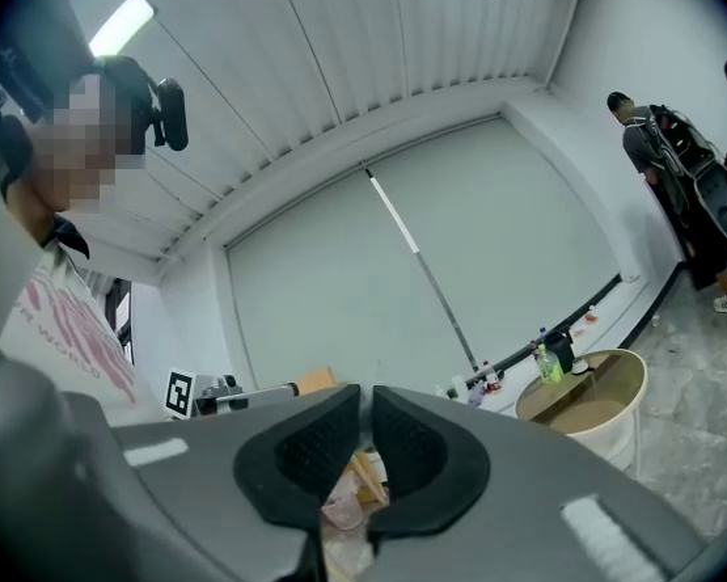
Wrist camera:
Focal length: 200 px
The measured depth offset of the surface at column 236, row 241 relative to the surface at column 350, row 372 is two feet.
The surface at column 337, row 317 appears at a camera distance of five feet.
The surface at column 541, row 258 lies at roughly four feet from the camera.
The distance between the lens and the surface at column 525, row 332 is four feet.
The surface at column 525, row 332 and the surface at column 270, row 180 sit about eight feet from each other.
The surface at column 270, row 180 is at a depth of five feet.
